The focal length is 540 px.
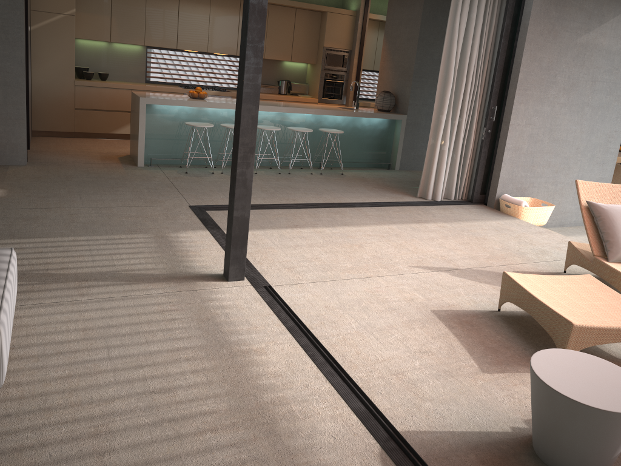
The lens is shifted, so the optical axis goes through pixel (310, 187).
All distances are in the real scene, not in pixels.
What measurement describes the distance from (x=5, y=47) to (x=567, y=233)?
7370 mm

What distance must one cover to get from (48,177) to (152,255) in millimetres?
2643

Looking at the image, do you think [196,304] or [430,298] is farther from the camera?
[430,298]

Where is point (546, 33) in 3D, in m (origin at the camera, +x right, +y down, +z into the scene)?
(2.88, -1.89, 6.54)

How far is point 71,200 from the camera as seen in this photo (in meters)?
5.25

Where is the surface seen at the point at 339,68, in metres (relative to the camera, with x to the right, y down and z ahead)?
(0.56, -2.25, 10.14)

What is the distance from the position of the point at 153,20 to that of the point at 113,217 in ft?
16.2

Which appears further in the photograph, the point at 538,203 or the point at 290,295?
the point at 538,203

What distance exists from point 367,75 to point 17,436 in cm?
1005

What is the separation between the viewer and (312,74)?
10.3 m

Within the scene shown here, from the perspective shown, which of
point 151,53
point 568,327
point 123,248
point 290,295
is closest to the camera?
point 568,327

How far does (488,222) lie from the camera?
619 centimetres

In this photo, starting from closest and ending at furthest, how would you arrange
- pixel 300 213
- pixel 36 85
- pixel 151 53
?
pixel 300 213 < pixel 36 85 < pixel 151 53

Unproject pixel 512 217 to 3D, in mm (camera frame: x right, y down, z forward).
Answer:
(2469, 361, 6562)

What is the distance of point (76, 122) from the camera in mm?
8433

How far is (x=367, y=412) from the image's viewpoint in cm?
251

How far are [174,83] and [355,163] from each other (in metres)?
3.65

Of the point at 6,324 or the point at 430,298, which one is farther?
the point at 430,298

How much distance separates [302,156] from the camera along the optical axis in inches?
312

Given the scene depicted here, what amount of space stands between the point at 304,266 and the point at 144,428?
2.15 meters

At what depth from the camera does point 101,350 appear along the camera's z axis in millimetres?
2778

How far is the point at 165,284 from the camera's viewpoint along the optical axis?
363 centimetres

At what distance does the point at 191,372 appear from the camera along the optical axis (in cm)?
267
